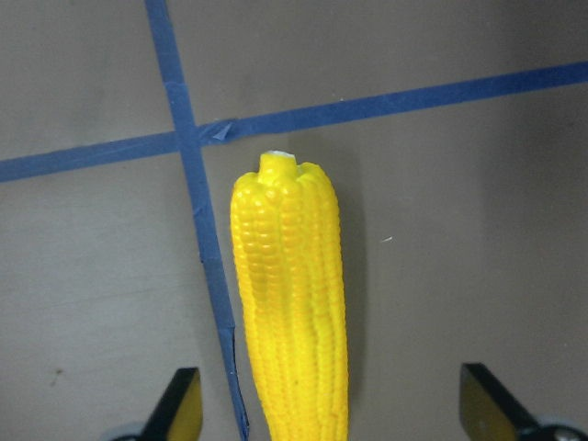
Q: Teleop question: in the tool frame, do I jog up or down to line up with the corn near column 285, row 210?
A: Go up.
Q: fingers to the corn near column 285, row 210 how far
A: 6.5 centimetres away.
